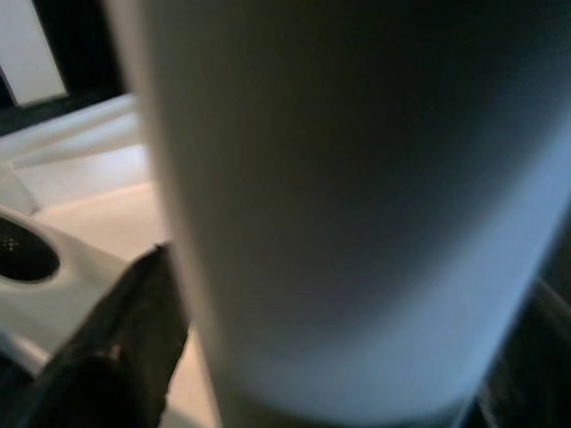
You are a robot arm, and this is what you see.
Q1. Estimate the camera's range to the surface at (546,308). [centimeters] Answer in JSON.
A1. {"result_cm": 6.0}

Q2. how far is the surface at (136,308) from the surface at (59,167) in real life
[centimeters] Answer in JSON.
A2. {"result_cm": 28.8}

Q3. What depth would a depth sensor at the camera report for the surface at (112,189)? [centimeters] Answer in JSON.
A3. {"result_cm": 28.9}

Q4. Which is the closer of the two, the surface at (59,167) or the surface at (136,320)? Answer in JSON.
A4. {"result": "surface at (136,320)"}

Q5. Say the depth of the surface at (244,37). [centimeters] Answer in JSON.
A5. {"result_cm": 3.5}

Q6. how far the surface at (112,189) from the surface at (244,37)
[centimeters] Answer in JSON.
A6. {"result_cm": 28.8}

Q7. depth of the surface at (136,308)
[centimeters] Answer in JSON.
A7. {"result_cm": 6.4}

